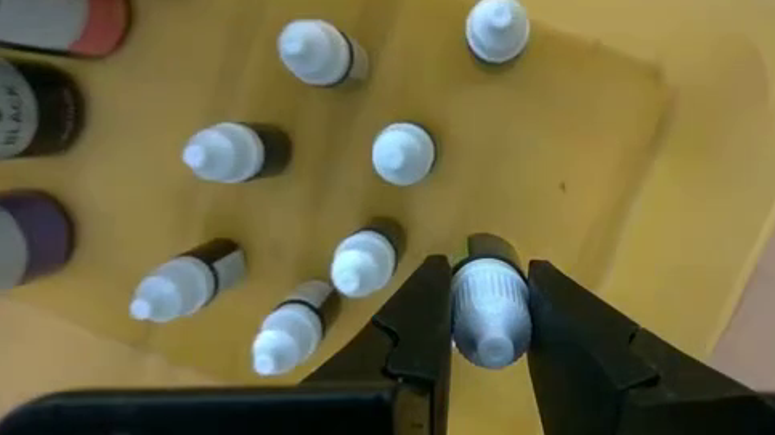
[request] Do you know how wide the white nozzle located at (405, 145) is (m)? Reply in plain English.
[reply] To fit around the white nozzle located at (405, 145), the fingers should spread 0.018 m.
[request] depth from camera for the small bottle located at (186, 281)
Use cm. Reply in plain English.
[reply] In this image, the depth of the small bottle located at (186, 281) is roughly 15.6 cm.
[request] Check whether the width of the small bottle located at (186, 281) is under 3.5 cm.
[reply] yes
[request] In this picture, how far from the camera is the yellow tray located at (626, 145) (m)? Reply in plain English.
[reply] The yellow tray located at (626, 145) is at a depth of 0.178 m.
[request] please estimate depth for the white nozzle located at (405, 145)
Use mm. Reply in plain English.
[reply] From the viewpoint of this photo, the white nozzle located at (405, 145) is 141 mm away.
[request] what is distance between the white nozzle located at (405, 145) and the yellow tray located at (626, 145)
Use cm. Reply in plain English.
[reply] A string stretched from the white nozzle located at (405, 145) to the yellow tray located at (626, 145) would measure 8.2 cm.
